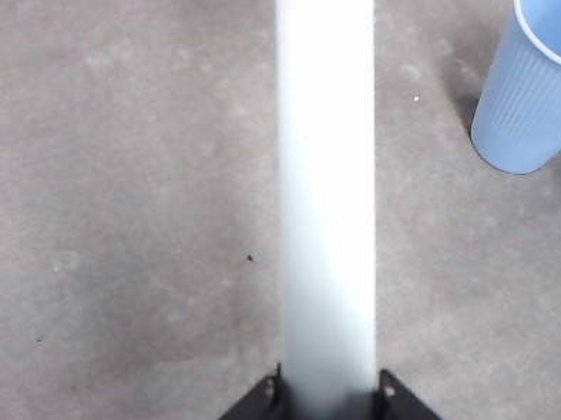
**If you measured from the camera, would the spot at pixel (259,201) or the point seen at (323,177) be closer? Reply in plain English.**
The point seen at (323,177) sits closer.

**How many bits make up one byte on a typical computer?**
Eight bits

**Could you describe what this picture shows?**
A long, pale, blurry object runs down the middle of the view above a plain grey-brown surface, with a ribbed light blue container at the upper right and dark gripper parts at the bottom edge.

**What's the distance between the spot at pixel (208,214) and the point seen at (323,177)? Answer in centimeters. Reply in plain English.**
Roughly 28.1 cm in a straight line.

**Who's farther from the camera here, the spot at pixel (208,214) or the spot at pixel (339,313)? Reply in plain English.**
The spot at pixel (208,214), I'd say.

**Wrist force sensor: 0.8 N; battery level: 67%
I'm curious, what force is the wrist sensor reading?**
0.8 N

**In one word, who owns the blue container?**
Unknown

**Work out how far the spot at pixel (527,127) is from the camera's viewpoint. Answer in centimeters. Reply in plain English.**
It's about 37.3 cm away.

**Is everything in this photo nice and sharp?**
No, the long pale object in the middle is blurry and looks overexposed toward the top.

